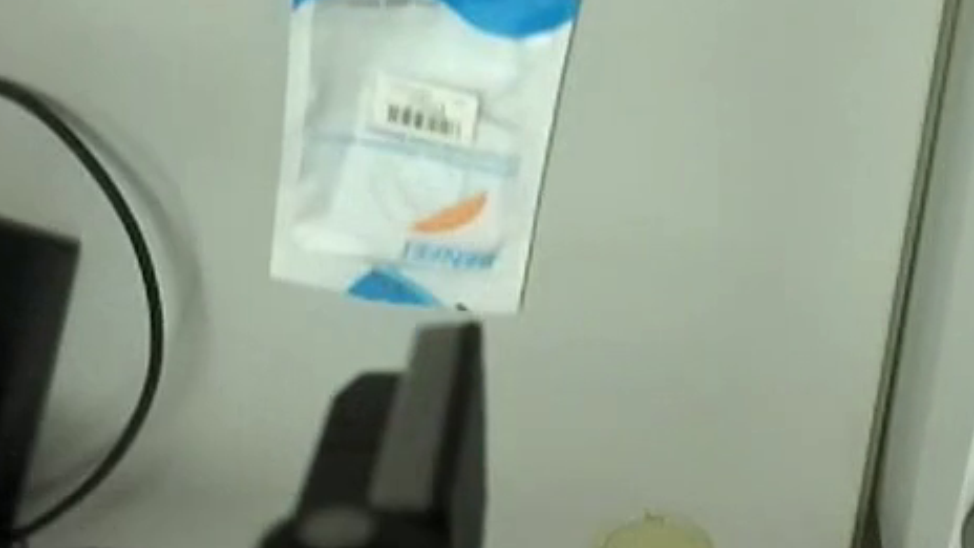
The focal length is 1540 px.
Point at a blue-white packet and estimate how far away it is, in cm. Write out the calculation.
Pixel: (427, 135)
Edge pixels: (284, 117), (550, 153)
Size in pixels = √((550 - 284)² + (153 - 117)²) = 268 px
Actual size ≈ 13.6 cm
Depth = focal length × actual size / size in pixels = 1540 × 13.6 / 268 = 78.1 cm
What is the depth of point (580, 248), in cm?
81.8
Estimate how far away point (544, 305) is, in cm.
83.9
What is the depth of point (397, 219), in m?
0.803
